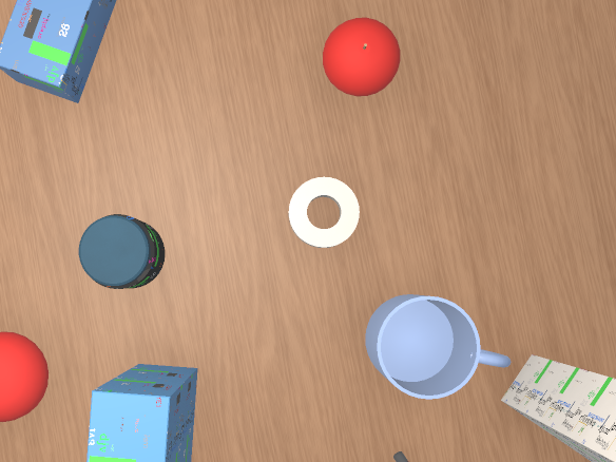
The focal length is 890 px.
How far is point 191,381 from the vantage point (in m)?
0.788

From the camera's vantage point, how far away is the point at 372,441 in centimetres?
84.6

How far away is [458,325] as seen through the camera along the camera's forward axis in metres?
0.810

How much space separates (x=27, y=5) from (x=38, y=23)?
0.019 m

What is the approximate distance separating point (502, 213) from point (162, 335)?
13.53 inches

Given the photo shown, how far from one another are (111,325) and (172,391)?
0.678 feet

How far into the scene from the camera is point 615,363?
0.857 metres

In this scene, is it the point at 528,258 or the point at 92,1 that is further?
the point at 528,258

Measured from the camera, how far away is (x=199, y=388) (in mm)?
844

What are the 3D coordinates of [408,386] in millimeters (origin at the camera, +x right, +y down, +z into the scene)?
(89, 138, 799)

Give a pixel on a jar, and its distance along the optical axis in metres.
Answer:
[121, 252], 0.754 metres

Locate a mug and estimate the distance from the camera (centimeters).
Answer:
(426, 345), 84.9 centimeters

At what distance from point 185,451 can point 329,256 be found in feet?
0.745

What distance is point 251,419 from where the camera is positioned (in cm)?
84.4

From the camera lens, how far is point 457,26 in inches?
34.30

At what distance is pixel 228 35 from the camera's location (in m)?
0.864

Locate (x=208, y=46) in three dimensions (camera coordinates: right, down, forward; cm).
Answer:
(-9.7, -17.9, 86.3)
